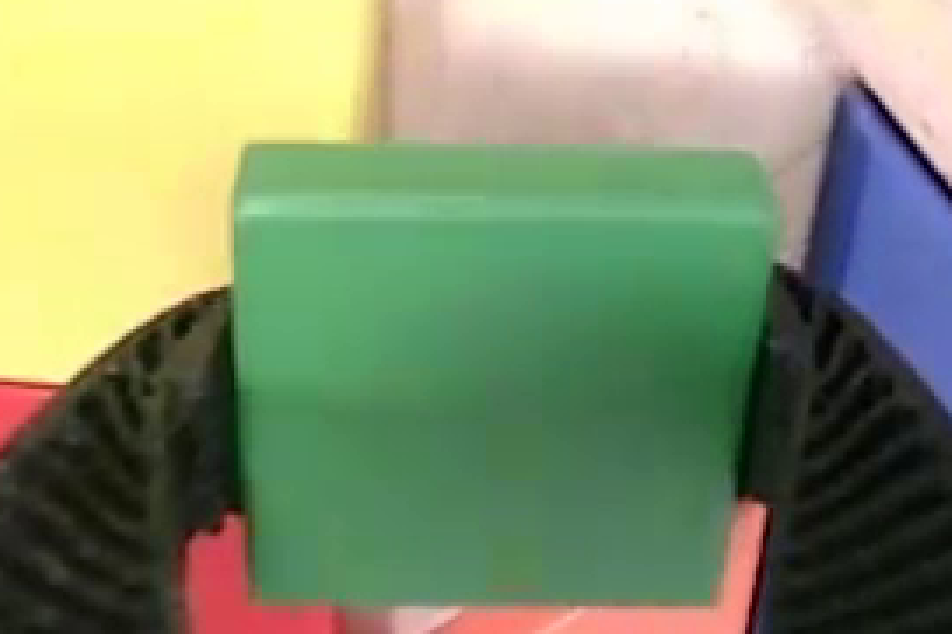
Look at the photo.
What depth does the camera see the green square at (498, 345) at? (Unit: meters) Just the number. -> 0.116
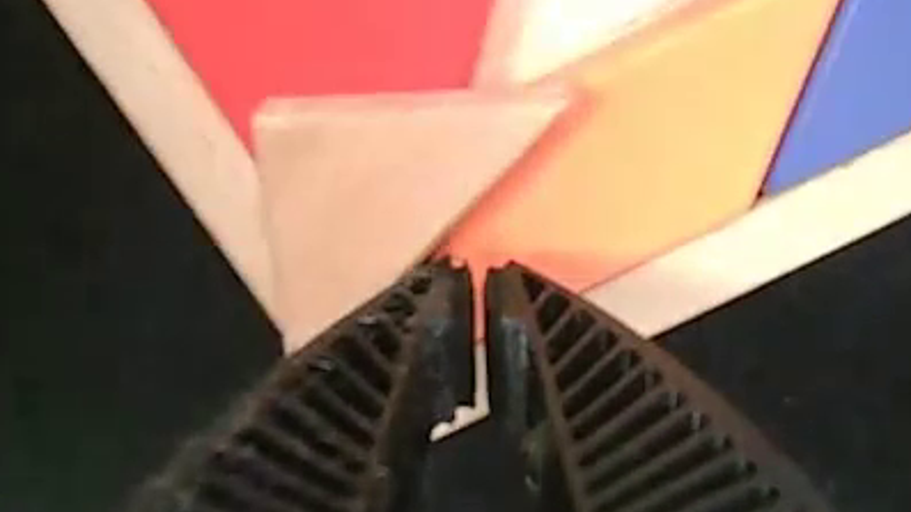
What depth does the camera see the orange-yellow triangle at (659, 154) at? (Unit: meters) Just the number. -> 0.124
